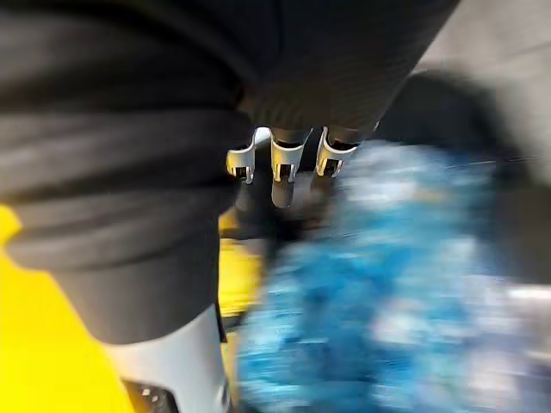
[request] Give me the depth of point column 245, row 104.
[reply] approx. 61 millimetres
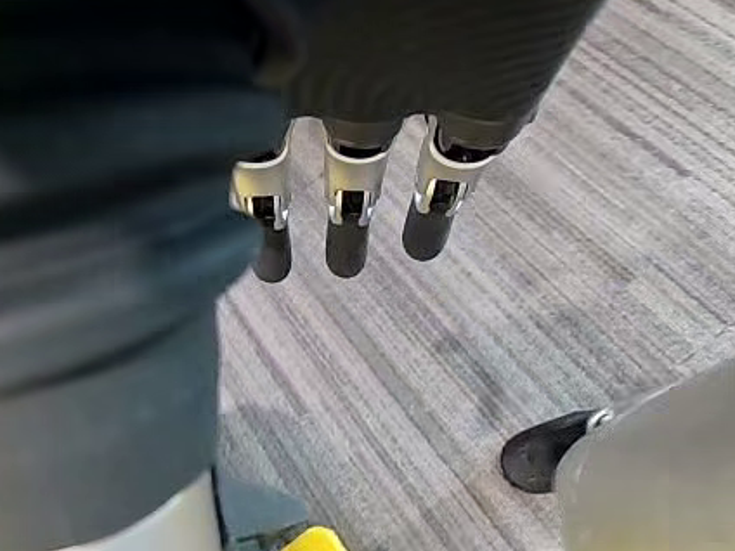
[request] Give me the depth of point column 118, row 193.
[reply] approx. 49 millimetres
